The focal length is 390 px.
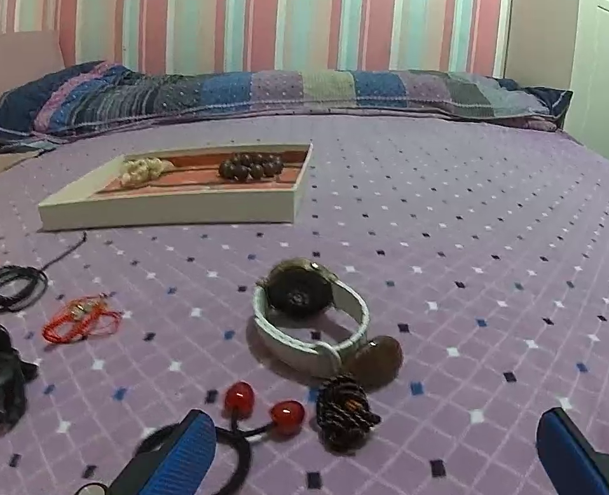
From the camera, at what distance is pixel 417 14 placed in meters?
1.60

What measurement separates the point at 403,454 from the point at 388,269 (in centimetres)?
16.9

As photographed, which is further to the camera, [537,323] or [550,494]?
[537,323]

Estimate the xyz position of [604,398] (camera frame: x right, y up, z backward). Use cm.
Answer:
(16.5, -8.0, -15.9)

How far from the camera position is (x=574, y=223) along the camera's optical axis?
40.9 centimetres

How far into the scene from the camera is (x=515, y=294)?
0.27 m

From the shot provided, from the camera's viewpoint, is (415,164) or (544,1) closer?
(415,164)

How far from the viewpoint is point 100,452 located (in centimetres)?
15.4

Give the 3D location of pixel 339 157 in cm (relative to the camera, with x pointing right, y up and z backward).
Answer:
(5.5, 15.2, -65.2)

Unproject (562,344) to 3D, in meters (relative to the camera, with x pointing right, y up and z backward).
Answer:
(0.164, -0.058, -0.207)

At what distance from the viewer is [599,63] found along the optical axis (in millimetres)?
1088

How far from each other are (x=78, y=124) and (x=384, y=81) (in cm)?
106.2

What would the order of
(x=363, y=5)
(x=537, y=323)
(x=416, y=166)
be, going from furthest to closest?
(x=363, y=5), (x=416, y=166), (x=537, y=323)

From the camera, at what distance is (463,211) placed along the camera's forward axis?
0.44 meters

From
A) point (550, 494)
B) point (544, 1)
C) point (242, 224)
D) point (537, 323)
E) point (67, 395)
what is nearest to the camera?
point (550, 494)

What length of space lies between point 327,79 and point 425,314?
1.13 metres

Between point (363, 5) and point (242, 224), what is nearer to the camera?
point (242, 224)

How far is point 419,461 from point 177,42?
2011 millimetres

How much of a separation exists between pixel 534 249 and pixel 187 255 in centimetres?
32.9

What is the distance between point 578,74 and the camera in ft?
3.68

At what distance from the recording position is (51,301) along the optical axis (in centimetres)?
27.5

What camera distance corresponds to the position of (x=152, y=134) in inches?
40.98

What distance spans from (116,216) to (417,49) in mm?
1735
